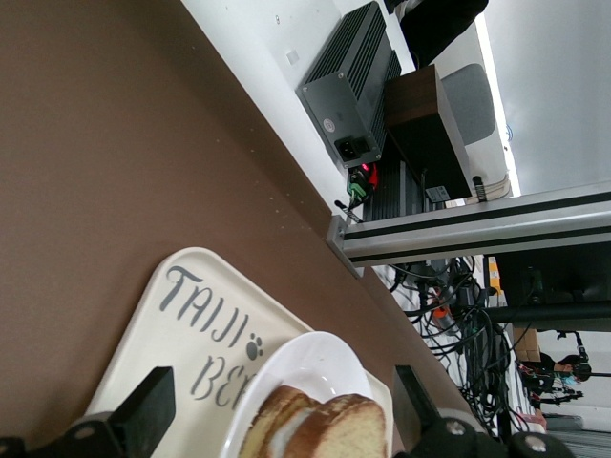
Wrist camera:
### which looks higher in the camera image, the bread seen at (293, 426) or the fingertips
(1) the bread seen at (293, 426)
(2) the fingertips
2

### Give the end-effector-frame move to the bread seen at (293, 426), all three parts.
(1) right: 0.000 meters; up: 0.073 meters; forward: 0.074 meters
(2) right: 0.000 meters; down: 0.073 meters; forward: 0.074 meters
2

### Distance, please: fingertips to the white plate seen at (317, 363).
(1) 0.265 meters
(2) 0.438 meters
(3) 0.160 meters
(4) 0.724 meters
3

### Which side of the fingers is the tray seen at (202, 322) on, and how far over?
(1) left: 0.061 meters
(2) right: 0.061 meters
1

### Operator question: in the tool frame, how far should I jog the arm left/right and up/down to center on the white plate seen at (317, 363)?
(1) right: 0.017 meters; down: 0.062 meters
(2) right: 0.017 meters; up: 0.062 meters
1

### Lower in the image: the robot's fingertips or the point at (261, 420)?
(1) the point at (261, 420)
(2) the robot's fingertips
1

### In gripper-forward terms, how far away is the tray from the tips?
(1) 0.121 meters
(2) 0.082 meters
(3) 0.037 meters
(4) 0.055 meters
2

